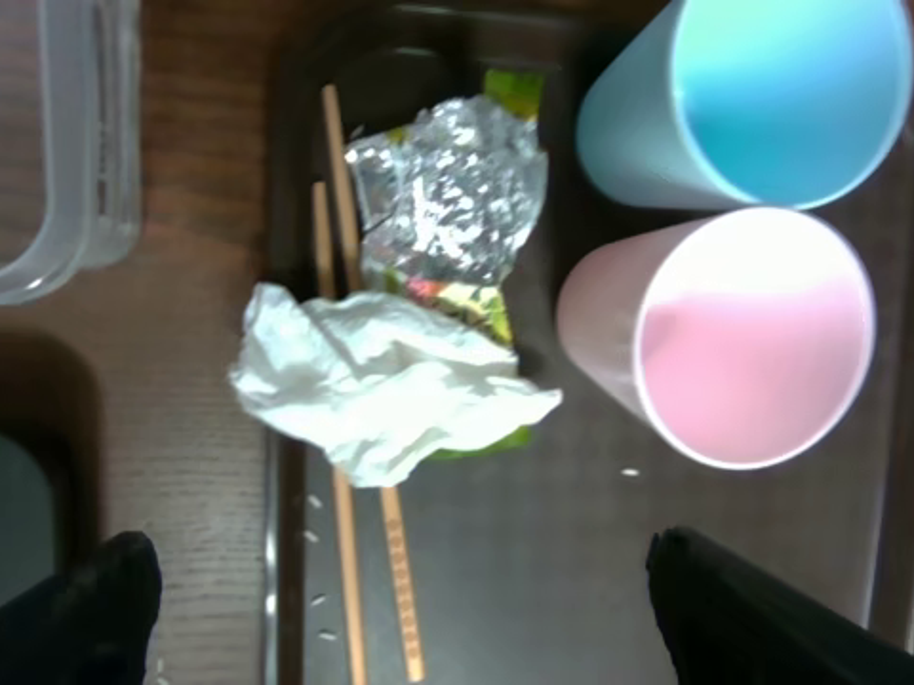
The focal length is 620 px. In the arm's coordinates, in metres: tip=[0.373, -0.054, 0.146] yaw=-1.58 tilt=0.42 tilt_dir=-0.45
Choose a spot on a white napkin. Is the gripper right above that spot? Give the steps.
White napkin: pixel (370, 377)
Spot straight below the gripper: (340, 415)
Gap right in the picture ≈ 0.010 m
Gap up in the picture ≈ 0.013 m
Picture right, in the arm's axes = (cos(yaw), sin(yaw)) = (cos(-1.58), sin(-1.58)) = (-0.009, -1.000)
Picture up, in the arm's axes = (-sin(yaw), cos(yaw)) = (1.000, -0.009)
Move = gap right × picture right + gap up × picture up = 0.010 × (-0.009, -1.000) + 0.013 × (1.000, -0.009) = (0.013, -0.010) m
Goal = tip + move = (0.373, -0.054) + (0.013, -0.010) = (0.386, -0.064) m
Distance to move = √(0.013² + (-0.010)²) = 0.016 m
Lined up (within 0.02 m)? 0.016 < 0.02, so yes
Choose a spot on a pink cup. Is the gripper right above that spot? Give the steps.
Pink cup: pixel (716, 311)
Spot straight below the gripper: (340, 415)
Gap right in the picture ≈ 0.127 m
Gap up in the picture ≈ 0.036 m
Picture right, in the arm's axes = (cos(yaw), sin(yaw)) = (cos(-1.58), sin(-1.58)) = (-0.009, -1.000)
Picture up, in the arm's axes = (-sin(yaw), cos(yaw)) = (1.000, -0.009)
Move = gap right × picture right + gap up × picture up = 0.127 × (-0.009, -1.000) + 0.036 × (1.000, -0.009) = (0.035, -0.127) m
Goal = tip + move = (0.373, -0.054) + (0.035, -0.127) = (0.408, -0.181) m
Distance to move = √(0.035² + (-0.127)²) = 0.132 m
Lined up (within 0.02 m)? 0.132 ≥ 0.02, so no
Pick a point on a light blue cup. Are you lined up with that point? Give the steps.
Light blue cup: pixel (747, 107)
Spot straight below the gripper: (340, 415)
Gap right in the picture ≈ 0.146 m
Gap up in the picture ≈ 0.109 m
Picture right, in the arm's axes = (cos(yaw), sin(yaw)) = (cos(-1.58), sin(-1.58)) = (-0.009, -1.000)
Picture up, in the arm's axes = (-sin(yaw), cos(yaw)) = (1.000, -0.009)
Move = gap right × picture right + gap up × picture up = 0.146 × (-0.009, -1.000) + 0.109 × (1.000, -0.009) = (0.108, -0.147) m
Goal = tip + move = (0.373, -0.054) + (0.108, -0.147) = (0.481, -0.201) m
Distance to move = √(0.108² + (-0.147)²) = 0.182 m
Lined up (within 0.02 m)? 0.182 ≥ 0.02, so no
